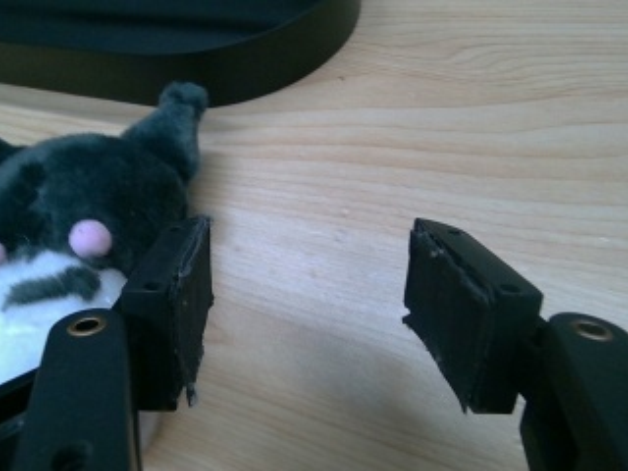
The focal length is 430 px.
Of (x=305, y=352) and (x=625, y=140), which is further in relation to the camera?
(x=625, y=140)

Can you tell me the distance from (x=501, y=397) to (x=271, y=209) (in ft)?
0.341

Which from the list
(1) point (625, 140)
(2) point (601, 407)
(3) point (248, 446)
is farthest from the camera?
(1) point (625, 140)

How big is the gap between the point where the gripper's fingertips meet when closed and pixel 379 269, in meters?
0.039

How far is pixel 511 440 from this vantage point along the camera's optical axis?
0.376 feet

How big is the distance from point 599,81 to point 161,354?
7.75 inches

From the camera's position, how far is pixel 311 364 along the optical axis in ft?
0.421

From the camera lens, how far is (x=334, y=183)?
16.4 centimetres

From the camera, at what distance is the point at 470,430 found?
0.381 ft

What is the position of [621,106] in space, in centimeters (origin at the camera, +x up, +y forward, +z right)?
(4.9, 17.3, 11.6)

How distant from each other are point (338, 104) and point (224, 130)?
0.051 m

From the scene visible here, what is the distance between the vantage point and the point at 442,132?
6.84 inches

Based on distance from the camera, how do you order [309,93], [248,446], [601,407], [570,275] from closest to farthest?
[601,407], [248,446], [570,275], [309,93]

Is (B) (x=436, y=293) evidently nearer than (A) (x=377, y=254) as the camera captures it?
Yes

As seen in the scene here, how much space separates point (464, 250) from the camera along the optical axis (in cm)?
8.5

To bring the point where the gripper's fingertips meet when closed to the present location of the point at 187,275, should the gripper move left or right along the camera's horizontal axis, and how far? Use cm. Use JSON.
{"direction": "left", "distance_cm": 2.1}

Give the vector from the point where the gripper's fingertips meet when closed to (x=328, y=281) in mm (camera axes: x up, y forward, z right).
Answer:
(-9, 30, 6)

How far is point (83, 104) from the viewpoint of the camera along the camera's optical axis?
20.4cm

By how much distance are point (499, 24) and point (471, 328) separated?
18.5cm

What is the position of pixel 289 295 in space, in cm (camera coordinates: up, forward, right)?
(-2.0, 14.1, -0.8)

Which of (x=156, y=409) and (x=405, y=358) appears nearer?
(x=156, y=409)

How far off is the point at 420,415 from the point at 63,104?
213 millimetres

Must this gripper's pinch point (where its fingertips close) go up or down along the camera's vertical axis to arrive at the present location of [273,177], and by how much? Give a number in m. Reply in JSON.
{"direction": "up", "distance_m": 0.029}

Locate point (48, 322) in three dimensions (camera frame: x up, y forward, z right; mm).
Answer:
(-19, 89, -59)

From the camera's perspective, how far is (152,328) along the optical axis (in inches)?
2.68

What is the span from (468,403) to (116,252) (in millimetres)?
91

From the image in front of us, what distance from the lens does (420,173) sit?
164 mm
